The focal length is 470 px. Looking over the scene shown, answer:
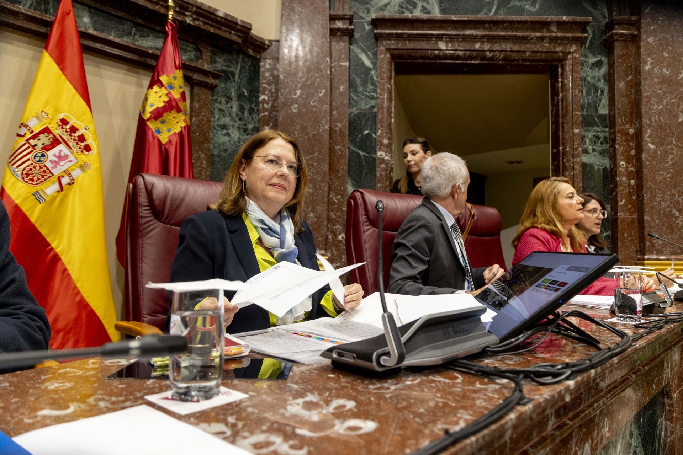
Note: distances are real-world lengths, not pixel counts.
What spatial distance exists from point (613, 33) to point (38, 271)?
3899 millimetres

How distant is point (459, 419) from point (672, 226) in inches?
141

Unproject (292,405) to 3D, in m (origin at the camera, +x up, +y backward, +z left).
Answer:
(-0.20, -0.54, 0.06)

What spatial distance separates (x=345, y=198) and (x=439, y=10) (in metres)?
1.57

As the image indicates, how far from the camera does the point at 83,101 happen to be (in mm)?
2244

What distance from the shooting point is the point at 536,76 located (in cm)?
489

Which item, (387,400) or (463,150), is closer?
(387,400)

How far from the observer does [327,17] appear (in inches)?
127

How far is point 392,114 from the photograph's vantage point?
11.1 feet

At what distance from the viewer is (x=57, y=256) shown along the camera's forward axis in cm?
211

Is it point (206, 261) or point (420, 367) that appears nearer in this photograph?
point (420, 367)

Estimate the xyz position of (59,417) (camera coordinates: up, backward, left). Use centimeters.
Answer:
(-20, -50, 30)

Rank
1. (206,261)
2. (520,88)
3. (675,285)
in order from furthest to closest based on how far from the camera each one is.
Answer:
(520,88)
(675,285)
(206,261)

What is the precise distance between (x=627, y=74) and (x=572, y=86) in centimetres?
39

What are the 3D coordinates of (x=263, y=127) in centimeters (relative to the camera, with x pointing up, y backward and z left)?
(69, -320, 54)

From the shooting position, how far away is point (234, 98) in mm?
3117

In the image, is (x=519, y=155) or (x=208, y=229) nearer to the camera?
(x=208, y=229)

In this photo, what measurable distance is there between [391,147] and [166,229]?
2.20 meters

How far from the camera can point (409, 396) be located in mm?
561

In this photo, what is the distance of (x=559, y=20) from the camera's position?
11.1 feet

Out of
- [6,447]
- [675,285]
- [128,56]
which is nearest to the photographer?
[6,447]

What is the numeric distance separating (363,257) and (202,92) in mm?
1762

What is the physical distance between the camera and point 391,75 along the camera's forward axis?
11.1ft
